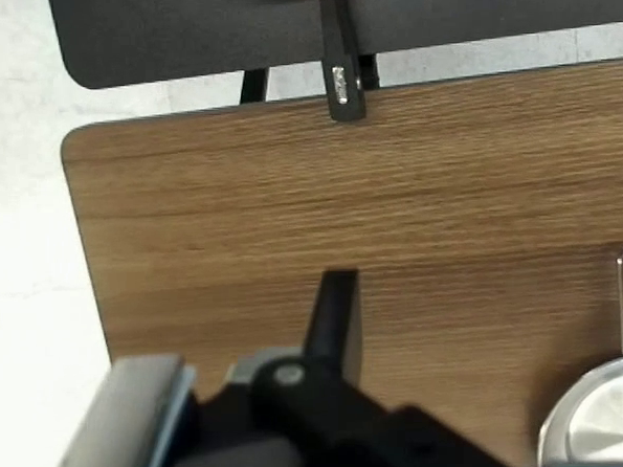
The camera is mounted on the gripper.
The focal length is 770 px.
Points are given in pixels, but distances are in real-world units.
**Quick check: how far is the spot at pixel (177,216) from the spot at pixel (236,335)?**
about 84 millimetres

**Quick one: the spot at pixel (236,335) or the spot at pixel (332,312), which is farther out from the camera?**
the spot at pixel (236,335)

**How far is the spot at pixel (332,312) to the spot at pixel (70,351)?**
about 1293 millimetres

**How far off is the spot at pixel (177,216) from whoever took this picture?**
about 483 millimetres

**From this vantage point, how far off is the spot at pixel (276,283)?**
about 486 millimetres

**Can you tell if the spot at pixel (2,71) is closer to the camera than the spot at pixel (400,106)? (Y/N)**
N

